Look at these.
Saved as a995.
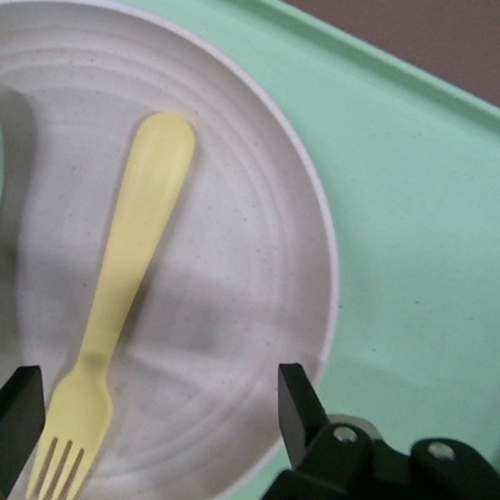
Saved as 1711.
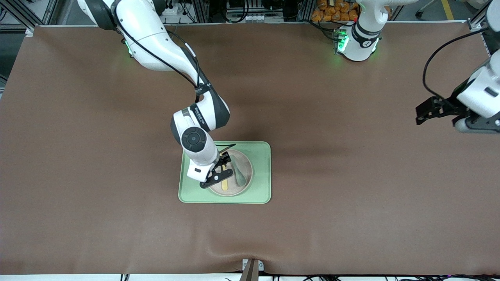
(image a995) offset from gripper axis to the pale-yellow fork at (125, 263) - 0.6 inches left / 1.5 inches up
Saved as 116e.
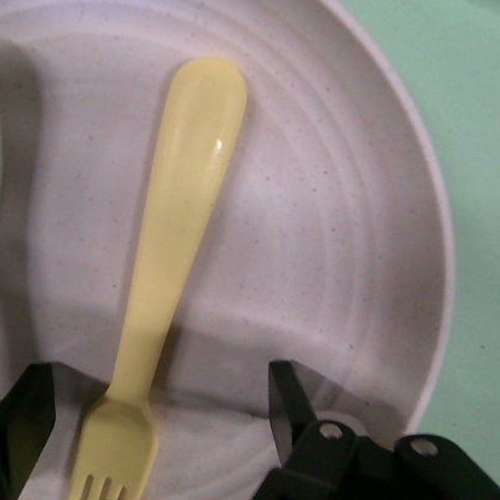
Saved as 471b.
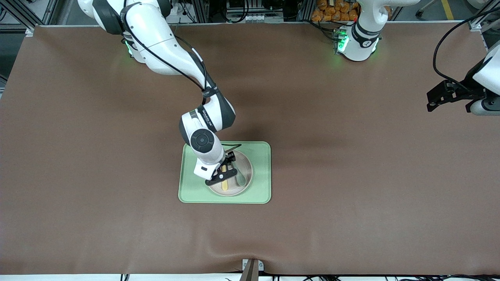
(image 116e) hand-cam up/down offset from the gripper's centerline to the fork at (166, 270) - 1.7 inches up
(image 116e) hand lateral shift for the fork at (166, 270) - 0.1 inches right
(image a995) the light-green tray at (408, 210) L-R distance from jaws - 3.8 inches right
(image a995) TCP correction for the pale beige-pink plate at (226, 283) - 1.0 inches right / 1.1 inches up
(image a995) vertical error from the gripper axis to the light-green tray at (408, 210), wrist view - 2.2 inches up
